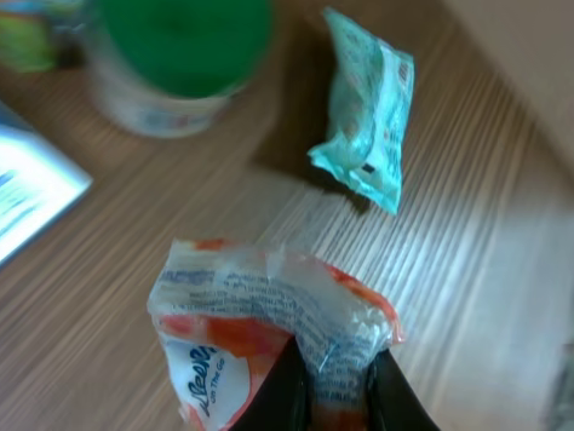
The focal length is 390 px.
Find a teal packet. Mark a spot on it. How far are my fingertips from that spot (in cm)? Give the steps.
Where the fingertips would meet: pixel (338, 355), depth ≈ 9.5 cm
Teal packet: pixel (360, 151), depth ≈ 24.2 cm
Ahead = object depth - fingertip depth = 24.2 - 9.5 = 14.7 cm
Right of the fingertips ≈ 1.3 cm
Down from the fingertips ≈ -7.2 cm
Distance = √(ahead² + right² + down²) = √(14.7² + 1.3² + (-7.2)²) = 16.4 cm
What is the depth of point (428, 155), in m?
0.33
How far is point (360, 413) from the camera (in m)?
0.08
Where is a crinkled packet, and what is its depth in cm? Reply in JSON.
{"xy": [241, 297], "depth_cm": 9.7}
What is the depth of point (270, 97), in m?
0.26
